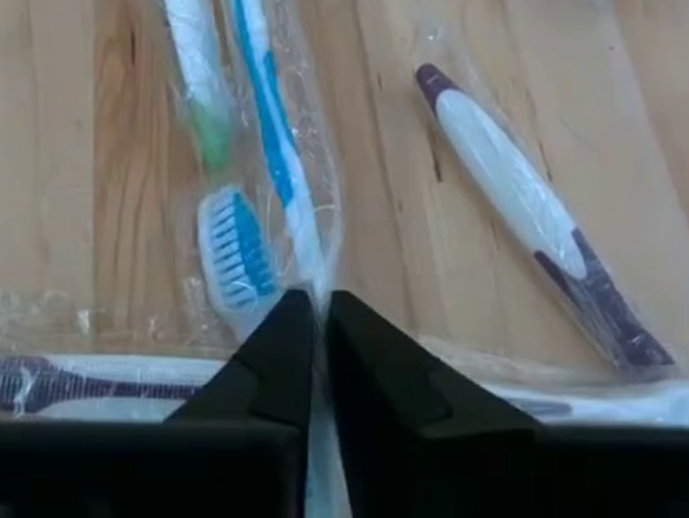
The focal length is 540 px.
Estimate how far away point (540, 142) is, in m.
0.161
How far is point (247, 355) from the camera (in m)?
0.075
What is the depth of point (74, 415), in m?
0.110
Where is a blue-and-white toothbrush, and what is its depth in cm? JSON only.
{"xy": [247, 9], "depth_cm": 14.8}
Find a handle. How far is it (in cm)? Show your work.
Position in the image: (521, 195)
Endpoints: (426, 65), (646, 367)
Span in the image = √((646 − 426)² + (367 − 65)²) = 374 px
True span ≈ 10.1 cm
Distance from the camera = focal length × true span ÷ span in the image = 540 × 10.1 ÷ 374 = 14.6 cm
